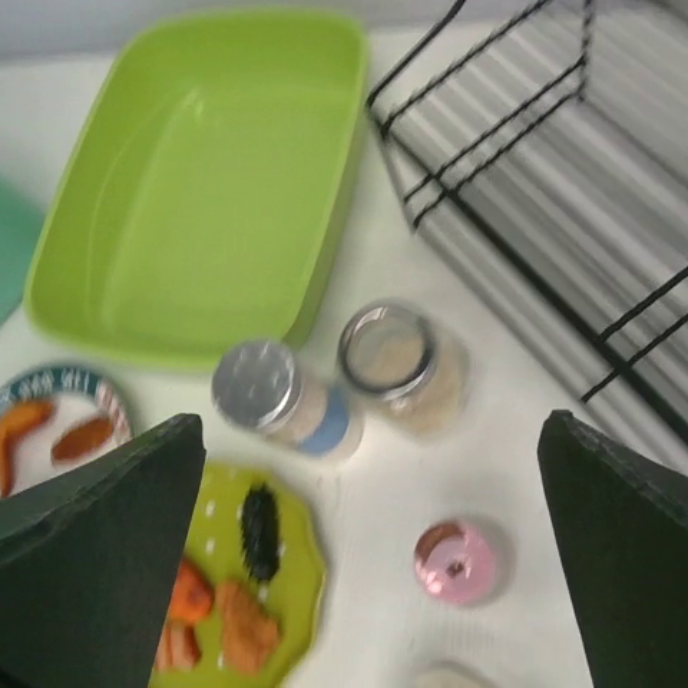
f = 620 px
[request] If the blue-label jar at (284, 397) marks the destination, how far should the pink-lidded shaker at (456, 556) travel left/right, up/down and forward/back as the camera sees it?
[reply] Left 10.2cm; up 9.2cm; forward 1.3cm
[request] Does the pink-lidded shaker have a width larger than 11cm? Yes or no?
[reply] No
